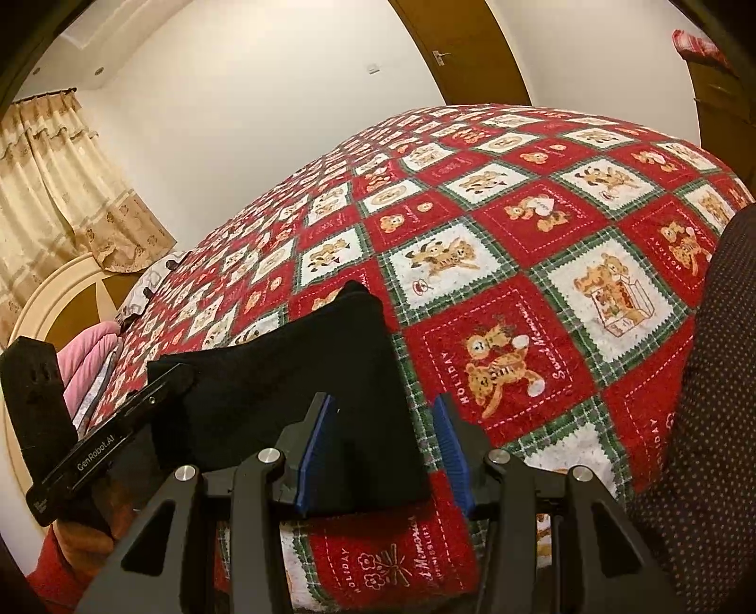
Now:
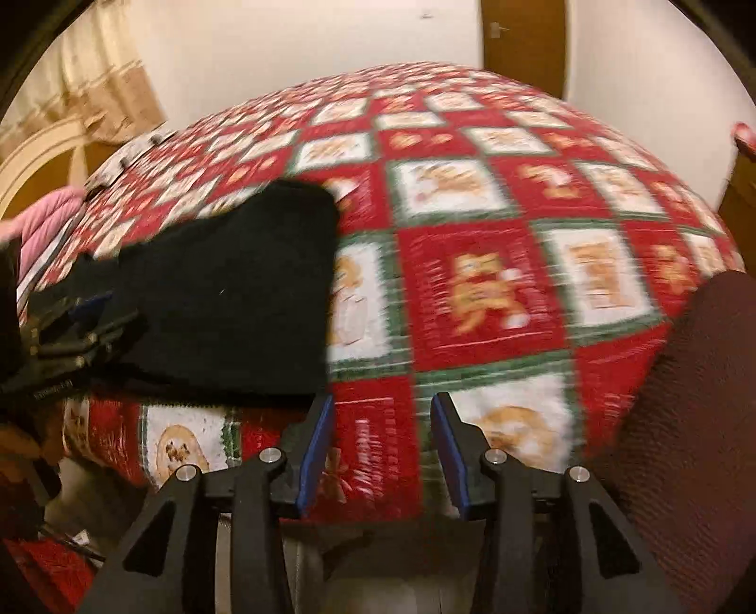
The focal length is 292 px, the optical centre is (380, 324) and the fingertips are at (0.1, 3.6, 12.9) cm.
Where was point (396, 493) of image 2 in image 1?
[453, 572]
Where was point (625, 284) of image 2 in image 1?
[638, 295]
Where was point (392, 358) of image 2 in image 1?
[424, 458]
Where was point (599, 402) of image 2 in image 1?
[638, 434]
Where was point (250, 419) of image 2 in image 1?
[315, 530]
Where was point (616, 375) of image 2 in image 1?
[651, 398]
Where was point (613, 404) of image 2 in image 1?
[652, 430]
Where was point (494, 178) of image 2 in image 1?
[482, 236]
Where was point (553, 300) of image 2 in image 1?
[568, 351]
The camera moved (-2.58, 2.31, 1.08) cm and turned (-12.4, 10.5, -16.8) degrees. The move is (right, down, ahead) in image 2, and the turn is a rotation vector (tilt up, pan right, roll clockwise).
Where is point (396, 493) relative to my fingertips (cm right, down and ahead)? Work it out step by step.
Same point in image 1: (453, 572)
Lens distortion: noticeable, but triangulation still works here
Without the rotation = (453, 572) rotated by (12.4, -10.5, 16.8) degrees = (337, 480)
Shift in x = 337 − 396 = -59 px
Pixels from centre = 337 − 380 = -43 px
Depth = (focal length × move right − pixels from centre × move ahead) / shift = (292 × (-2.58) − (-43) × 1.08) / (-59) = (-753.36 − (-46.44)) / (-59) = -706.92 / (-59) = 12.0 cm
Right of the camera ≈ 0.7 cm
Down from the camera ≈ 7.9 cm
Offset = (right, down, depth) − fingertips = (0.7, 7.9, 12.0) − (0.1, 3.6, 12.9) = (0.6, 4.3, -0.9) cm
If I closed now, would that point be between the fingertips? no
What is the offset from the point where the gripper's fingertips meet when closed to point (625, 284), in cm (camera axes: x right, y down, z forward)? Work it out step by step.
Same point in image 1: (638, 295)
Lens distortion: too large to triangulate
Estimated depth ≈ 14.6 cm
Right of the camera ≈ 16.8 cm
Down from the camera ≈ -2.8 cm
Offset = (right, down, depth) − fingertips = (16.8, -2.8, 14.6) − (0.1, 3.6, 12.9) = (16.7, -6.4, 1.7) cm
If I closed now, would that point be between the fingertips? no
